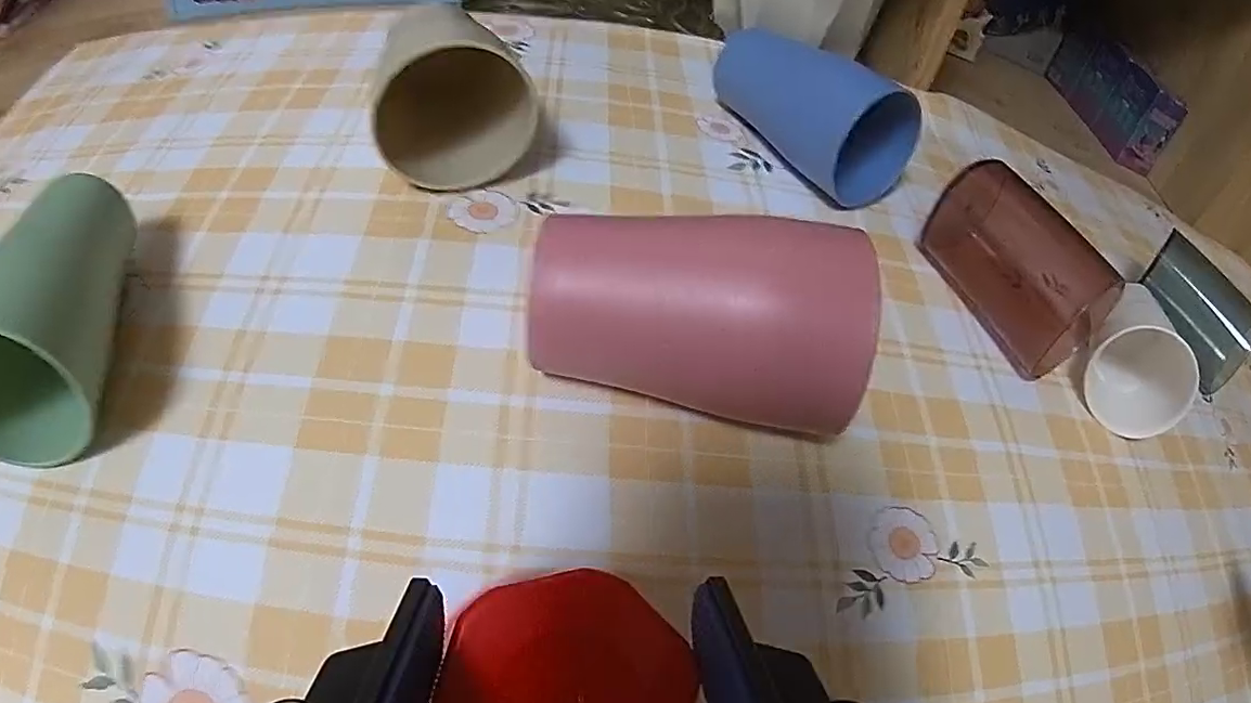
If the brown cup near (1023, 270) and the green cup near (17, 392) were both pushed rightward across the camera's view, which of the green cup near (17, 392) or the brown cup near (1023, 270) would be in the lead? The brown cup.
Suppose a calibration error shifted a marker from the pink cup near (746, 320) to the green cup near (17, 392). In which direction is the shift, left or right? Left.
After swapping the positions of the brown cup near (1023, 270) and the pink cup near (746, 320) in an editor, which side of the pink cup near (746, 320) is the brown cup near (1023, 270) on, right or left? Left.
Printing this photo line by line beginning at the top, would the green cup near (17, 392) start printing later than the brown cup near (1023, 270)? Yes.
To drag a selection box from the center of the brown cup near (1023, 270) to the center of the green cup near (17, 392) in top-origin pixel coordinates, would the y displacement be positive or negative? Positive.
